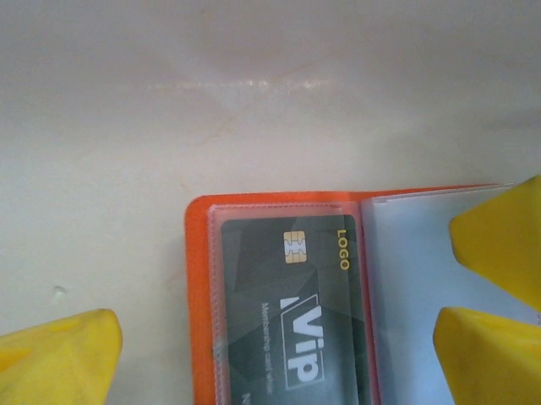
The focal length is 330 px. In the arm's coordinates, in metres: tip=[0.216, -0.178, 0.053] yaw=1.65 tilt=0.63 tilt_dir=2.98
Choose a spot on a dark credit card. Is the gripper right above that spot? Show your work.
Dark credit card: at (283, 279)
Spot straight below the gripper: (268, 315)
Gap right in the image ~ 0.006 m
Gap up in the image ~ 0.011 m
Image right, in the arm's axes = (cos(yaw), sin(yaw)) = (cos(1.65), sin(1.65)) = (-0.079, 0.997)
Image up, in the arm's axes = (-sin(yaw), cos(yaw)) = (-0.997, -0.079)
Move = gap right * image right + gap up * image up = 0.006 * (-0.079, 0.997) + 0.011 * (-0.997, -0.079) = (-0.011, 0.005) m
Goal = tip + move = (0.216, -0.178) + (-0.011, 0.005) = (0.205, -0.173) m
Length of the move = sqrt((-0.011)**2 + 0.005**2) = 0.012 m
Lined up (within 0.02 m)? 0.012 < 0.02, so yes
